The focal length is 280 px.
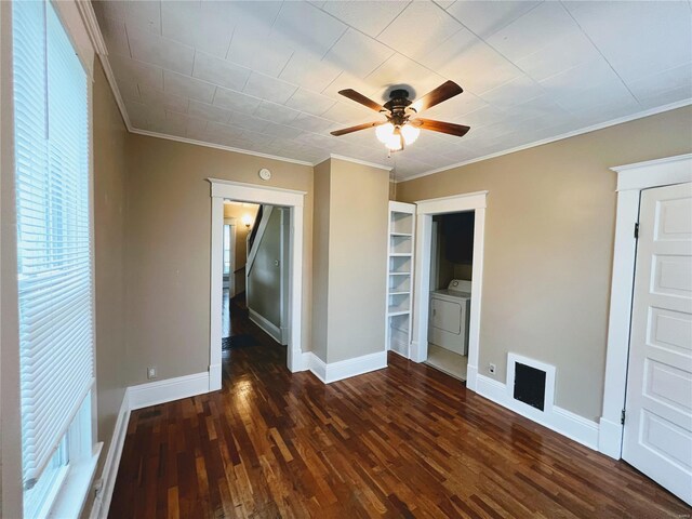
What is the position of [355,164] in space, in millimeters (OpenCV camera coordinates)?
(109, -1126, 3348)

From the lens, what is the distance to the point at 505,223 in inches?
114

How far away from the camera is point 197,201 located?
9.41ft

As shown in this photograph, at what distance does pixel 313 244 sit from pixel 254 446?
2.14m

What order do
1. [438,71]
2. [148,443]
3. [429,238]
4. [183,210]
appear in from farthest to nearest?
[429,238], [183,210], [148,443], [438,71]

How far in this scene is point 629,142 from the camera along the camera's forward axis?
212 centimetres

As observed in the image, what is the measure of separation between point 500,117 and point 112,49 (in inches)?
100

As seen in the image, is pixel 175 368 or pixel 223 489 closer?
pixel 223 489

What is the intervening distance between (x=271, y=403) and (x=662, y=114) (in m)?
3.94

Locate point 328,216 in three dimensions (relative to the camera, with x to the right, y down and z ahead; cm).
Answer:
(-20, -49, 321)

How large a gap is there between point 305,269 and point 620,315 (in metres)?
2.96

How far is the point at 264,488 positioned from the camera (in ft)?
6.02

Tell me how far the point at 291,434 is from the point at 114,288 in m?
1.77

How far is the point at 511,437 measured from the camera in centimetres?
240

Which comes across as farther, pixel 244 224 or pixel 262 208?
pixel 244 224

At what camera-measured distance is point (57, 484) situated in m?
1.09

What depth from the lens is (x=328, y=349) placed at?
10.7 ft

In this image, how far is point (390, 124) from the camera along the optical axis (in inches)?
72.2

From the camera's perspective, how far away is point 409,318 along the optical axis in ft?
13.1

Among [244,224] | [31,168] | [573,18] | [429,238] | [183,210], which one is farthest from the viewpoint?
[244,224]

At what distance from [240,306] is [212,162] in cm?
462

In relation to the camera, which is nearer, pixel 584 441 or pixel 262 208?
pixel 584 441

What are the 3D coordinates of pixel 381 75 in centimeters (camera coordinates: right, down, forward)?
(21, -111, 170)
